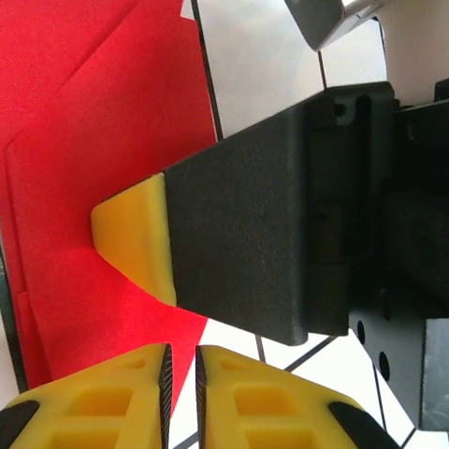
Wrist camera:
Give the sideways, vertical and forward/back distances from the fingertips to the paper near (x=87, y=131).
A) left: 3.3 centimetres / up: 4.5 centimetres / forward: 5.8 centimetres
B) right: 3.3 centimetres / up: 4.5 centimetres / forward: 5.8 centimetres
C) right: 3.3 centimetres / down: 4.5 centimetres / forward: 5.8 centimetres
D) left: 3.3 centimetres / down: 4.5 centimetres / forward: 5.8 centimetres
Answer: A) left: 3.3 centimetres / up: 4.5 centimetres / forward: 5.8 centimetres
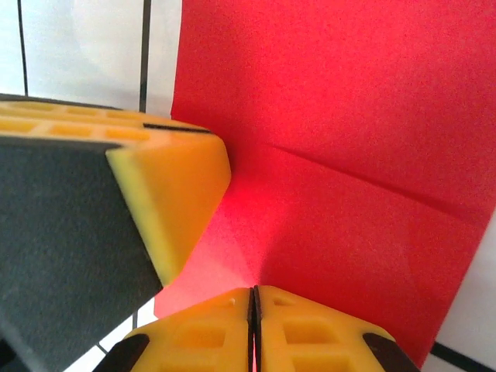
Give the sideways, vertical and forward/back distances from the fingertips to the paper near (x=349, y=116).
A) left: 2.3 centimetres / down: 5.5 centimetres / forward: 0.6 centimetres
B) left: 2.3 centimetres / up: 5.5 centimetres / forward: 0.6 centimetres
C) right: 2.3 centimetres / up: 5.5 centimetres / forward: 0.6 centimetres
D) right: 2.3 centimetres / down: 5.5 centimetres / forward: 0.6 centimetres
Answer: C) right: 2.3 centimetres / up: 5.5 centimetres / forward: 0.6 centimetres
